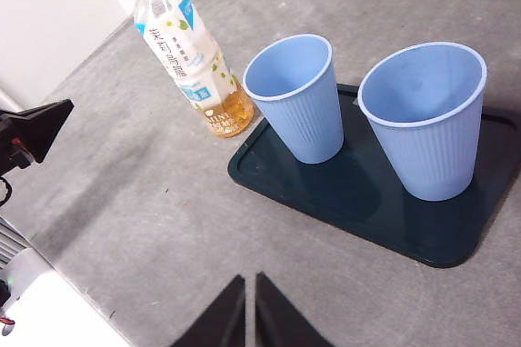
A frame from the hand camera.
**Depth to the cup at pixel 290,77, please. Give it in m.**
0.407 meters.

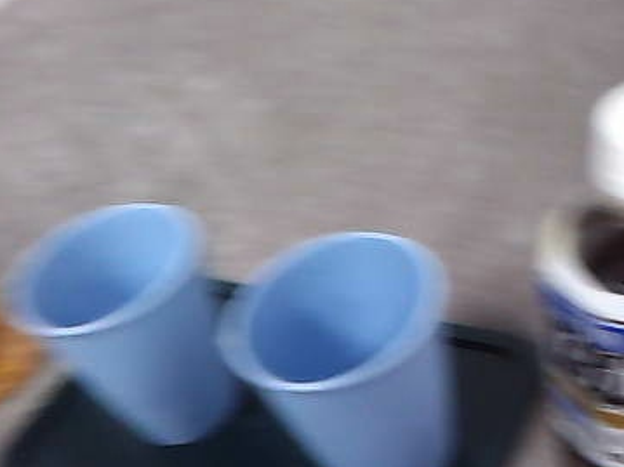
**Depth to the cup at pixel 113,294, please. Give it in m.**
0.398 meters.

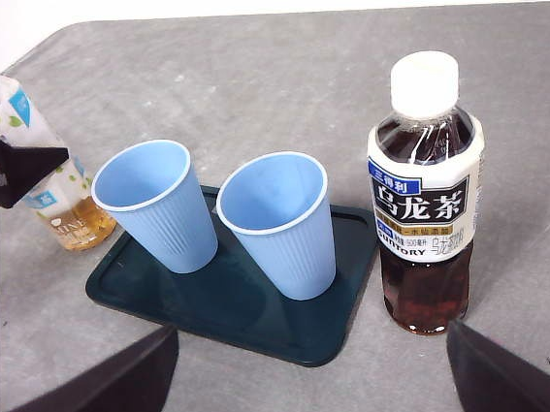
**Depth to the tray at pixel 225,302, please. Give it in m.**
0.391 meters.

